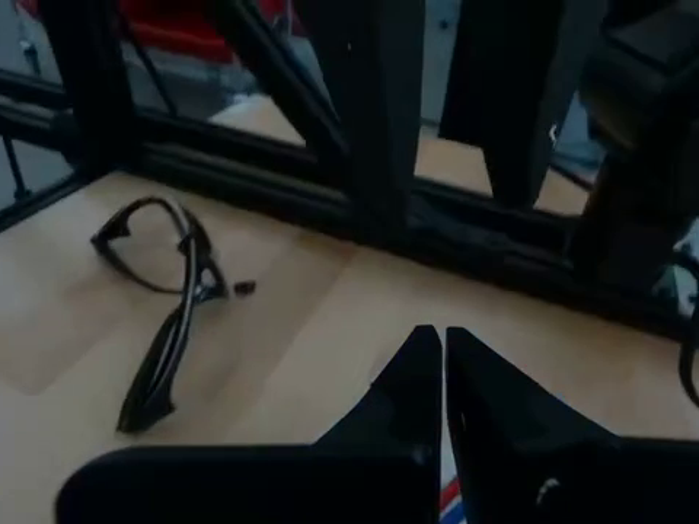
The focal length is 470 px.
please estimate depth for the point at 286,296
Give it in meters. -> Somewhere near 0.269 m.
Camera distance of the point at 102,469? Give it in meters. -> 0.037 m.
What depth would a depth sensor at the camera report for the point at 357,374? Give it in meters. -> I'd say 0.231 m.
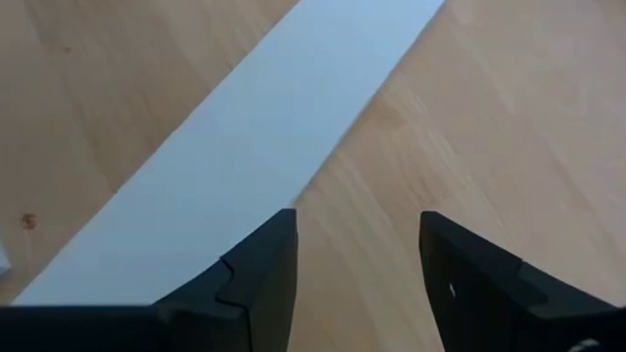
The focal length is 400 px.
please estimate depth for the point at 62,11
Give it in meters. -> Somewhere near 0.163 m.
Camera distance of the point at 501,183? Give it in meters. -> 0.182 m.
What depth would a depth sensor at the camera report for the point at 17,341? Give it in meters. -> I'd say 0.037 m.
